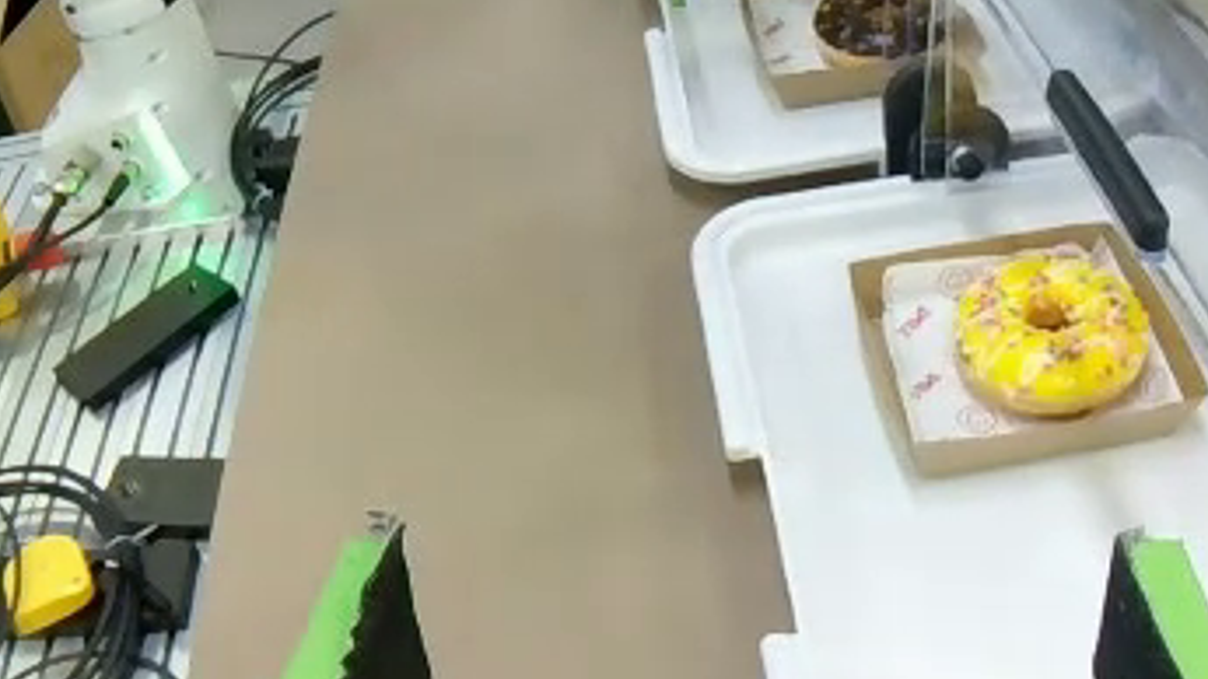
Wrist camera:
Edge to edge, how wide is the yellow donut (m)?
0.092
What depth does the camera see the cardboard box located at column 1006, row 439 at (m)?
0.550
